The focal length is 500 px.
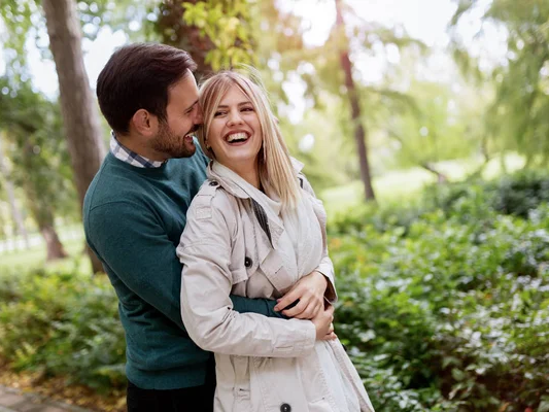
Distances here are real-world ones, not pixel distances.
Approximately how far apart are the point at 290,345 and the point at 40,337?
5.22 meters

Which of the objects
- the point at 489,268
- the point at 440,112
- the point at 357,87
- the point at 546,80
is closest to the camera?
the point at 489,268

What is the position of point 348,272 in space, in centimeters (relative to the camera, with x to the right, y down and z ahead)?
(75, 68, 508)

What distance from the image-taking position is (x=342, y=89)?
46.1ft

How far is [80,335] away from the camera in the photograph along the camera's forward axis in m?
5.16

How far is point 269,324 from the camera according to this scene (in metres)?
1.62

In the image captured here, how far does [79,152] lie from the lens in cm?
547

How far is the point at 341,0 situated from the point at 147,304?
13.6 m

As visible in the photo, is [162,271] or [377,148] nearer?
[162,271]

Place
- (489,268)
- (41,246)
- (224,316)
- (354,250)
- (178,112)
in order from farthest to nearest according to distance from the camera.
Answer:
(41,246)
(354,250)
(489,268)
(178,112)
(224,316)

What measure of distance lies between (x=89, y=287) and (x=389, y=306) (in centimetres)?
400

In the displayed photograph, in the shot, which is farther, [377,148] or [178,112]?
[377,148]

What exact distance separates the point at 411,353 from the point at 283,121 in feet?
27.6

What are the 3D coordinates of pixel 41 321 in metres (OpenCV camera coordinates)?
(-2.86, 1.42, 6.07)

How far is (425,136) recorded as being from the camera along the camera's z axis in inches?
1092

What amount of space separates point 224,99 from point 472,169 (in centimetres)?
1204

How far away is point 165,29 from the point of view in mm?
4530

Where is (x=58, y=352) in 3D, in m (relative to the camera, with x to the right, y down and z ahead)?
(-2.24, 1.52, 5.12)

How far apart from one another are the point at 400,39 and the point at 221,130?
43.6 feet

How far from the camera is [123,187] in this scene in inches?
67.9

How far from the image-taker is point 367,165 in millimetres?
14526

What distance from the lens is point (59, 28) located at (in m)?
5.01

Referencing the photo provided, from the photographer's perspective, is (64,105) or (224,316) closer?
(224,316)
